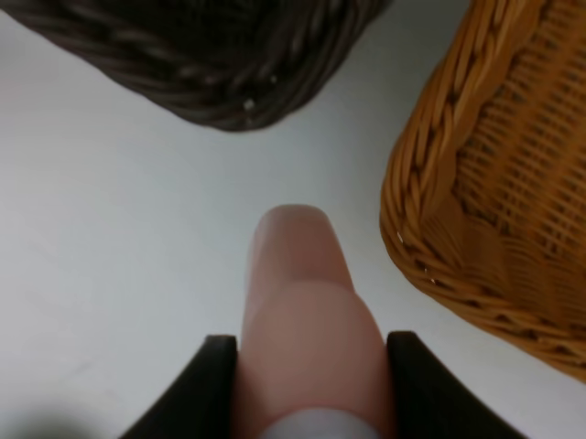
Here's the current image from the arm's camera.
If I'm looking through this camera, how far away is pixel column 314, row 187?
Estimated at 26.7 centimetres.
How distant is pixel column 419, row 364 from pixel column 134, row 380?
Looks like 21.0 centimetres.
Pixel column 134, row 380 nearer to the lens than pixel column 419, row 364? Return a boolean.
false
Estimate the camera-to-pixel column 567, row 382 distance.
Roughly 29.4 centimetres.
